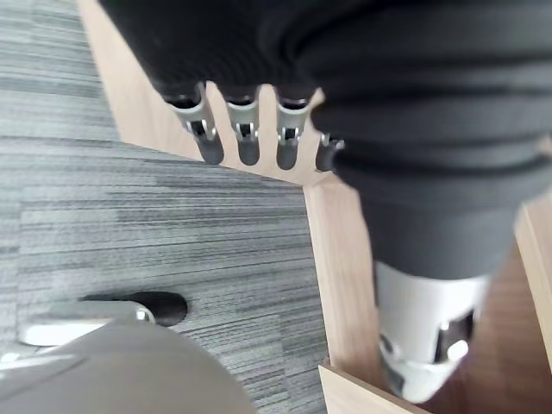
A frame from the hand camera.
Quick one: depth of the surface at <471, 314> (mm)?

It's about 62 millimetres away.

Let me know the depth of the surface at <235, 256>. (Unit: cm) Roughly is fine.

Close to 59 centimetres.

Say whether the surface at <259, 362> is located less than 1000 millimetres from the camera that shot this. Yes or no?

Yes

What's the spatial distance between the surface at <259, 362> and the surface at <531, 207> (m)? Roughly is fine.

Best guess: 0.54 metres.

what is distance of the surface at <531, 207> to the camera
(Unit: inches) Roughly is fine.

11 inches from the camera.

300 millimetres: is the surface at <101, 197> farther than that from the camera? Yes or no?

Yes

